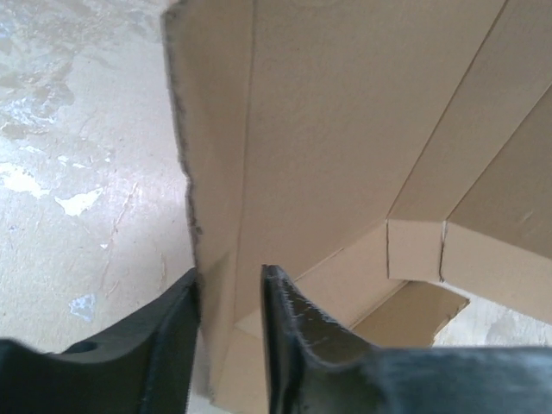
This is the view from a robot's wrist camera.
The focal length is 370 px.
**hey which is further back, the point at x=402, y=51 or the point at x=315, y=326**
I'd go with the point at x=402, y=51.

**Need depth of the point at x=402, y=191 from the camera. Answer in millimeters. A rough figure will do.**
Roughly 326 millimetres from the viewpoint.

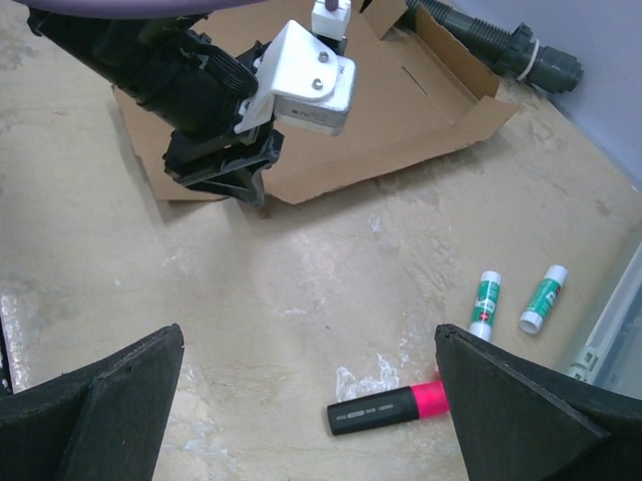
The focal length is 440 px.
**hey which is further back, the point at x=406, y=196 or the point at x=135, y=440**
I'd go with the point at x=406, y=196.

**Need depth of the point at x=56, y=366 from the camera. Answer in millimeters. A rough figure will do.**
Roughly 351 millimetres from the viewpoint.

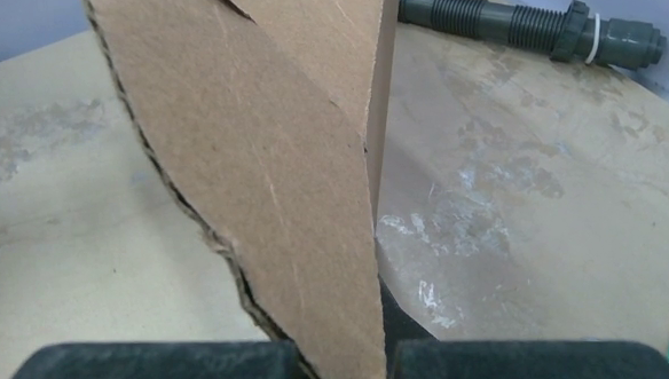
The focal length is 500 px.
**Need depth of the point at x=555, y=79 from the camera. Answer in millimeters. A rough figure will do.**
Roughly 547 millimetres from the viewpoint.

